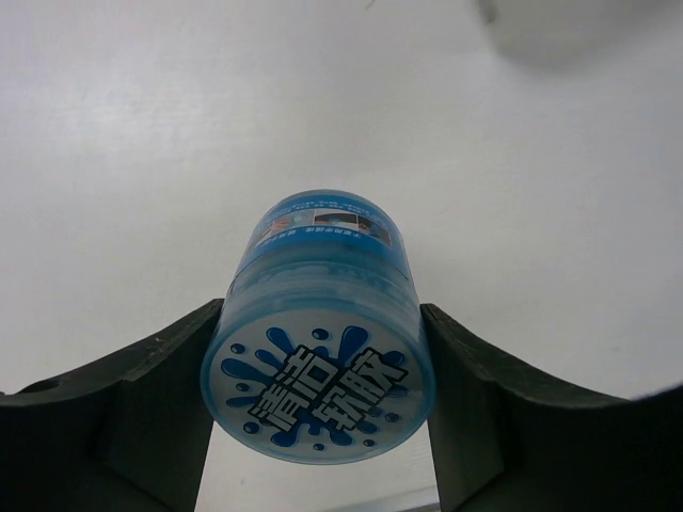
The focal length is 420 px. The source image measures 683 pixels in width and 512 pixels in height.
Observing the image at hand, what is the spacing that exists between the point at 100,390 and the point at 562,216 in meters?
0.365

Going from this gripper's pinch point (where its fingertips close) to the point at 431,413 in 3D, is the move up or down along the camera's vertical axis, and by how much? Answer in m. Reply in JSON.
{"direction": "down", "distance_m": 0.026}

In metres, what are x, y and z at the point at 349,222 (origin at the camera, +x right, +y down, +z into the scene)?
(0.004, -0.012, 0.124)

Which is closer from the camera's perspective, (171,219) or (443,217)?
(171,219)

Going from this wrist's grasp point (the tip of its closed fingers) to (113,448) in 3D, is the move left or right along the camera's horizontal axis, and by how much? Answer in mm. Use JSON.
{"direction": "left", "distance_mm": 33}

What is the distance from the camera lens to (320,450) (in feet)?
0.392

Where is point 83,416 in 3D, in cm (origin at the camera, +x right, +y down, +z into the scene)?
(-3.8, 2.3, 6.2)

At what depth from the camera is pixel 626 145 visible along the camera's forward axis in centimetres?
34.9

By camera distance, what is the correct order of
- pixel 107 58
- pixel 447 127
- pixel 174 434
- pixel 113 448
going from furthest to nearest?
pixel 447 127
pixel 107 58
pixel 174 434
pixel 113 448

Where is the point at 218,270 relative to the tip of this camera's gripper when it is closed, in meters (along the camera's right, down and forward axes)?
(-0.083, -0.011, 0.159)

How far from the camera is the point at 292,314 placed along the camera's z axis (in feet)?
0.307

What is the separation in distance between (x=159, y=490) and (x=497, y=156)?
0.324 m

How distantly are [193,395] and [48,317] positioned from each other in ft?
0.824

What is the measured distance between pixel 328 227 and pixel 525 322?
0.961 feet

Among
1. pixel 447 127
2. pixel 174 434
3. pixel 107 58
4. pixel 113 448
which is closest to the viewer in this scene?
pixel 113 448

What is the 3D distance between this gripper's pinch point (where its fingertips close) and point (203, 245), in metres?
0.183

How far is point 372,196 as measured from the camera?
32.0cm

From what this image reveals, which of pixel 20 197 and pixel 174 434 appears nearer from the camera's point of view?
pixel 174 434

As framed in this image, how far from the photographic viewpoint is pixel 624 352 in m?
0.374

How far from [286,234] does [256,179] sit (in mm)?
198

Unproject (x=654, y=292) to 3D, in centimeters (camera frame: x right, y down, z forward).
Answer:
(28.6, 2.7, 37.1)

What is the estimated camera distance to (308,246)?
111mm

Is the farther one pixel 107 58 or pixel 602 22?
pixel 602 22

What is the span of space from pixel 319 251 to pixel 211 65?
0.790 ft

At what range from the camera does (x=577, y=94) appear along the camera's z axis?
33.6 cm

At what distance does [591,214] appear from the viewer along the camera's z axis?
13.84 inches

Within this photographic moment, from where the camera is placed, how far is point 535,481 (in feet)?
0.203
